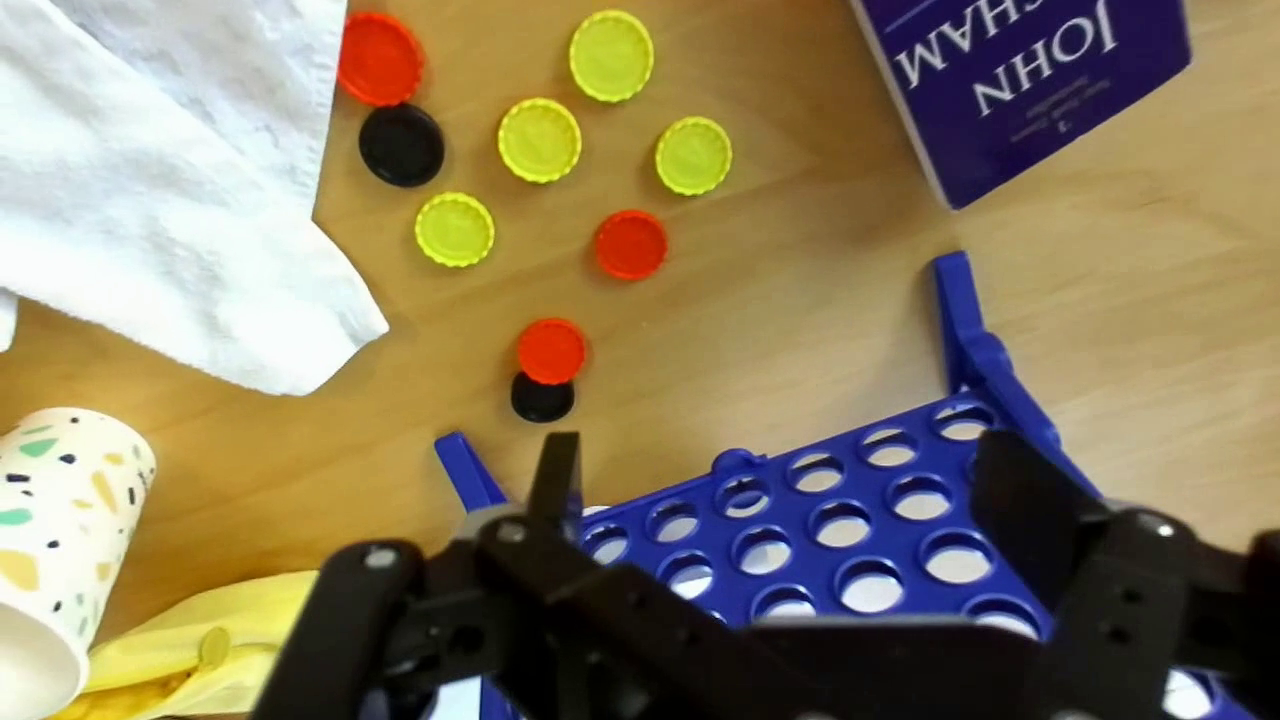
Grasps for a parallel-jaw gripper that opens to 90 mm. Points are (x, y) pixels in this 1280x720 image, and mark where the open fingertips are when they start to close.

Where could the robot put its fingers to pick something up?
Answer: [[478, 353], [620, 357]]

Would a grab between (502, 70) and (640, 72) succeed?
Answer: No

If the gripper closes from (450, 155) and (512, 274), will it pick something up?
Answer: No

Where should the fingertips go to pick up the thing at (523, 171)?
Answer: [[472, 136], [605, 133]]

